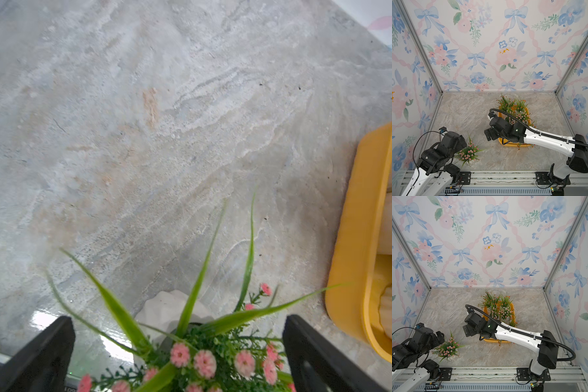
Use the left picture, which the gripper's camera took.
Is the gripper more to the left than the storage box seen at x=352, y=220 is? yep
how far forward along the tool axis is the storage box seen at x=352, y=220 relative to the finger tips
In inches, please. about 8.4 in
